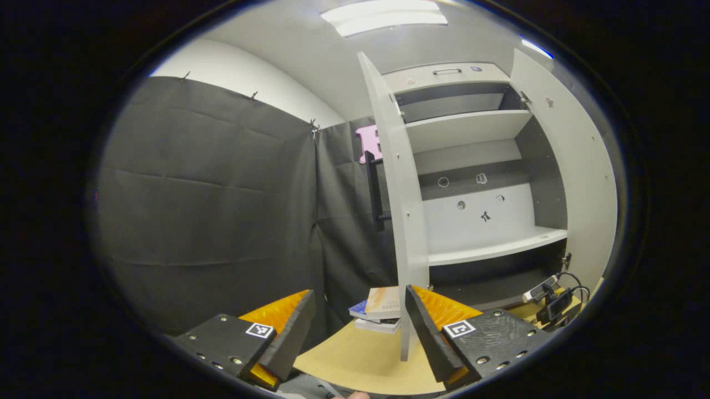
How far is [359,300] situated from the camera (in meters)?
1.065

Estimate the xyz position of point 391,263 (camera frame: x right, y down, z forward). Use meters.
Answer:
(0.226, 0.439, 1.040)

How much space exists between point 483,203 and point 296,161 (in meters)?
1.176

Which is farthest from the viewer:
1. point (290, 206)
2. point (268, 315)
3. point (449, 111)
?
point (290, 206)

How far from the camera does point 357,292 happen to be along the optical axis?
1.080 metres

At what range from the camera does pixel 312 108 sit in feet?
6.467

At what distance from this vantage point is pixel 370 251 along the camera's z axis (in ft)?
3.598

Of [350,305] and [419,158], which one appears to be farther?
[350,305]

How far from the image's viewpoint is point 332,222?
1218 mm

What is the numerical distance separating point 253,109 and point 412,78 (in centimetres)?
102.0

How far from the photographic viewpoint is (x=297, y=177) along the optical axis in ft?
3.838

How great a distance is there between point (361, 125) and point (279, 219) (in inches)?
38.94

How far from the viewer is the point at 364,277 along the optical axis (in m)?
1.082

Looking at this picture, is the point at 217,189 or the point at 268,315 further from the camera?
the point at 217,189

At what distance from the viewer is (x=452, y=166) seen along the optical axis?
656mm

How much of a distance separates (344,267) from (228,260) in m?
0.754

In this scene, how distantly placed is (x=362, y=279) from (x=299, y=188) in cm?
81.9

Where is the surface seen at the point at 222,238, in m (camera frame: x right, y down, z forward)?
(-0.635, 0.195, 0.656)

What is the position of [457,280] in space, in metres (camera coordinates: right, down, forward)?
(0.407, 0.355, 0.555)

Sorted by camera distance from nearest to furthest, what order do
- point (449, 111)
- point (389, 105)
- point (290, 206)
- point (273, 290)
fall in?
point (389, 105), point (449, 111), point (273, 290), point (290, 206)

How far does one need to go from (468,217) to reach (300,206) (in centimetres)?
97.4

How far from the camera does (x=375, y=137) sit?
1.240 meters

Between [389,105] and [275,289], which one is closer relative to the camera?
[389,105]
